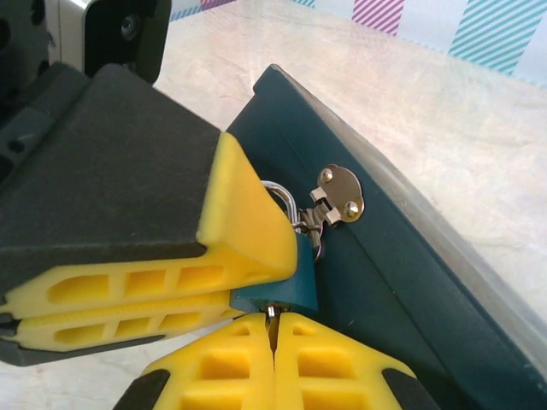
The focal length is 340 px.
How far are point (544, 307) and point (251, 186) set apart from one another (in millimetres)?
240

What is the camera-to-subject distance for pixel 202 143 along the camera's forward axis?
79mm

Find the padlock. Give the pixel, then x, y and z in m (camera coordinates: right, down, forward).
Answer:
(301, 278), at (0.009, 0.019, 0.091)

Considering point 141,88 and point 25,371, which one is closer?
point 141,88

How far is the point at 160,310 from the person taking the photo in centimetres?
7.8

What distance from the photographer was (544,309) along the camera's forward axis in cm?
21.8

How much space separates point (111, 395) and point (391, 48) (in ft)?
1.678

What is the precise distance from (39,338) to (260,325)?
0.047 meters

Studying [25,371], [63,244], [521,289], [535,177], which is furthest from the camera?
[535,177]

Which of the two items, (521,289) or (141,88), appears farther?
(521,289)

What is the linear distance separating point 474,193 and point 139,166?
299 mm

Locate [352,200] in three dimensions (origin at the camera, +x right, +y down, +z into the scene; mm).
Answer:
(24, -2, 98)

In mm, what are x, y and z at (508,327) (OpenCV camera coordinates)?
(51, 26, 71)

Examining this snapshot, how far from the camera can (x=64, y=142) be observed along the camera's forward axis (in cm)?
6.4

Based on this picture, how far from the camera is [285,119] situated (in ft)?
0.442

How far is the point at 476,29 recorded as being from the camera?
43.2 centimetres

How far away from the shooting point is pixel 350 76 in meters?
0.425

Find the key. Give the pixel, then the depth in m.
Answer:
(272, 317), 0.086 m

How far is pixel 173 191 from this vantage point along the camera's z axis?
0.066 m
